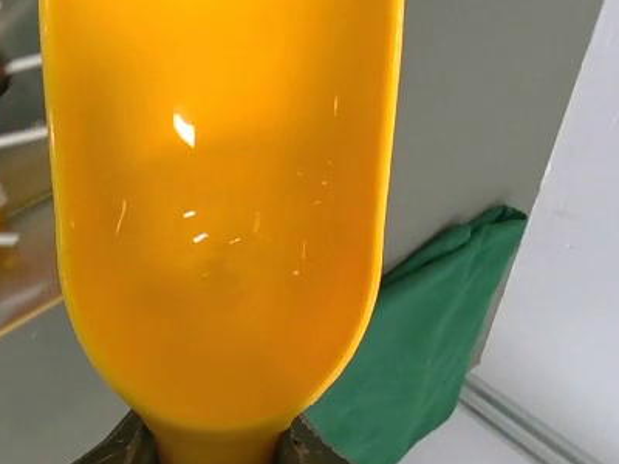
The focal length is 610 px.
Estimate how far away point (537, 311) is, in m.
0.578
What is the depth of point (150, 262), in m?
0.112
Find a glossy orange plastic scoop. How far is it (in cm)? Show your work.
Location: (223, 78)
Edge pixels: (73, 318), (367, 318)
Apparent size = 367 - 73 = 294 px
Physical size ~ 5.4 cm
Depth = focal length * physical size / apparent size = 610 * 5.4 / 294 = 11.2 cm
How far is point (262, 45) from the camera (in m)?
0.105
